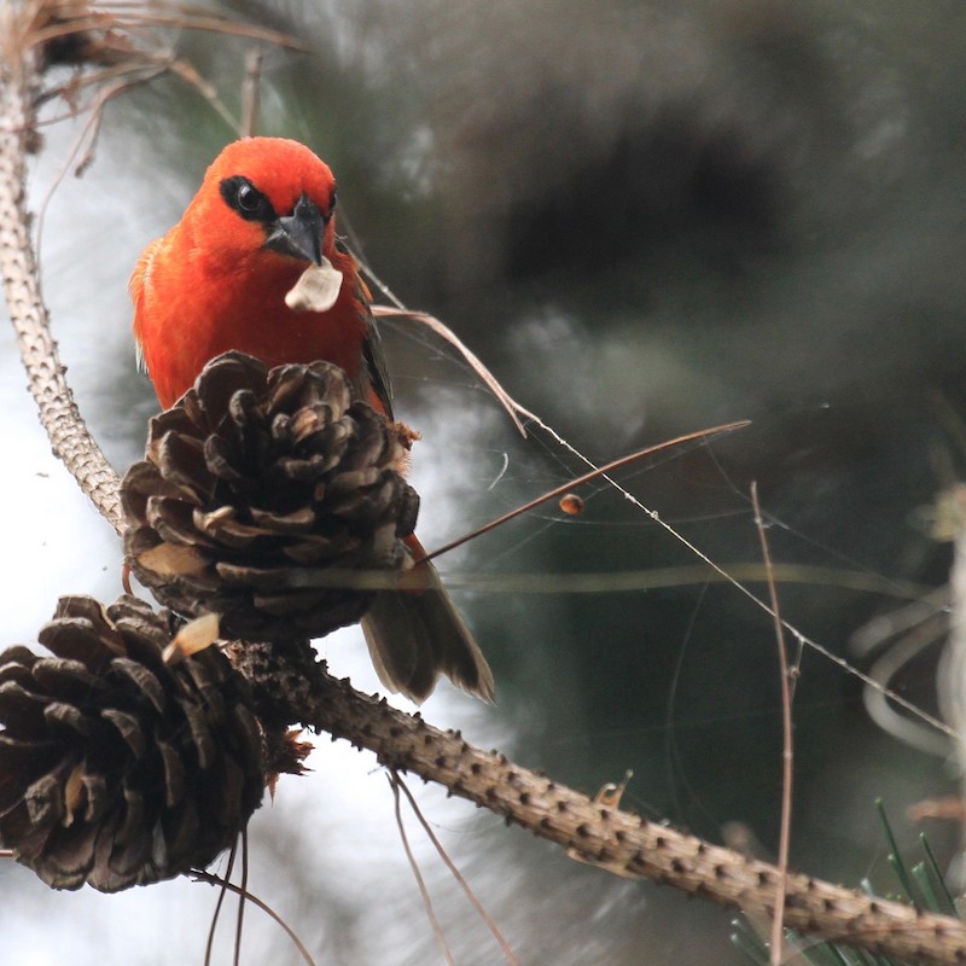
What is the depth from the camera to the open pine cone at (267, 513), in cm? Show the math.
Opposite edges: (118, 496), (417, 496)
Actual size parallel to the image plane ≈ 4.8 cm
Size in pixels = 417 − 118 = 299 px
Focal length ≈ 23450 px
Distance = focal length × actual size / size in pixels = 23450 × 4.8 / 299 = 376.5 cm
